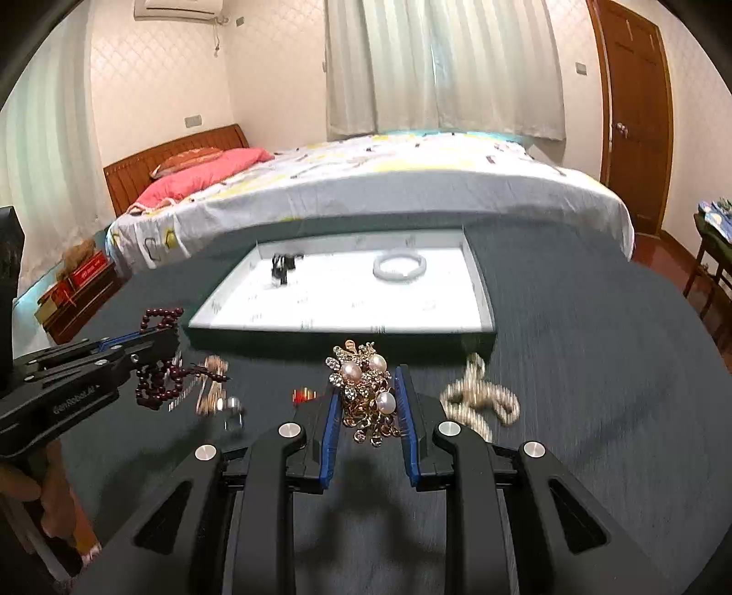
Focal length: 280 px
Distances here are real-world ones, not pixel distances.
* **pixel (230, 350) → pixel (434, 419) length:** 0.253 m
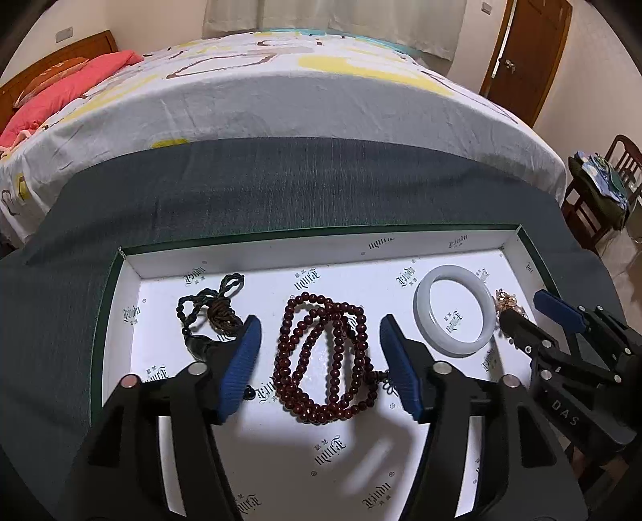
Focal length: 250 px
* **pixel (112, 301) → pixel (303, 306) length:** 0.122 m
